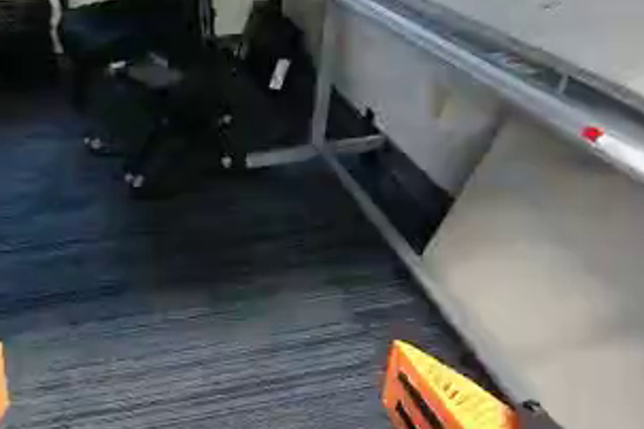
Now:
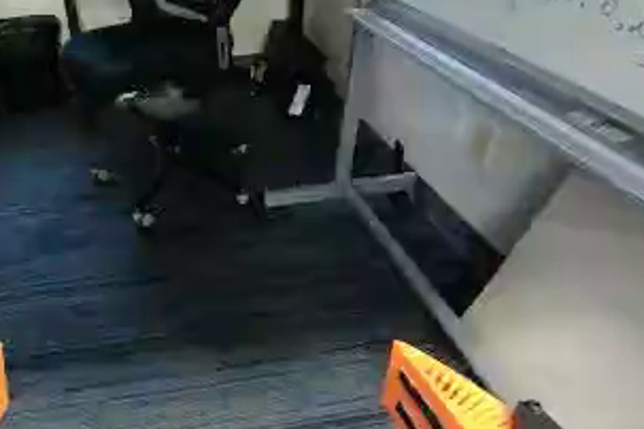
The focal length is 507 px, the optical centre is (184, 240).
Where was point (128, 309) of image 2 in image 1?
[123, 257]
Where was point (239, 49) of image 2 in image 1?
[223, 27]
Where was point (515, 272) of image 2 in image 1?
[463, 209]
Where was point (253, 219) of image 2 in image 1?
[237, 179]
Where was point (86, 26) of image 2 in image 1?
[76, 2]
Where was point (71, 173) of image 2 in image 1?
[65, 142]
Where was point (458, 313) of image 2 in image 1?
[418, 252]
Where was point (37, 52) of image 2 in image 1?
[29, 31]
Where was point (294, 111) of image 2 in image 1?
[274, 85]
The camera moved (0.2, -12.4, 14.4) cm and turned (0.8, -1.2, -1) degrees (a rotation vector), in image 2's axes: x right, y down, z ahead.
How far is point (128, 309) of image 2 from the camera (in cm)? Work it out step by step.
In image 1: (123, 257)
Lens distortion: small
Corrected for the turn = (123, 257) rotated by (-0.8, 1.2, 1) degrees = (133, 263)
Shift in y = 263 − 309 = -46 px
Pixels from centre = 263 − 240 = 23 px
Depth = (focal length × move down − pixels from centre × move ahead) / shift = (507 × (-12.4) − 23 × 14.4) / (-46) = (-6286.8 − 331.2) / (-46) = -6618 / (-46) = 143.9 cm
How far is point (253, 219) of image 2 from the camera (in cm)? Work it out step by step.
In image 1: (237, 179)
Lens distortion: small
Corrected for the turn = (237, 179) rotated by (-0.8, 1.2, 1) degrees = (249, 187)
Shift in y = 187 − 219 = -32 px
Pixels from centre = 187 − 240 = -53 px
Depth = (focal length × move down − pixels from centre × move ahead) / shift = (507 × (-12.4) − (-53) × 14.4) / (-32) = (-6286.8 − (-763.2)) / (-32) = -5523.6 / (-32) = 172.6 cm
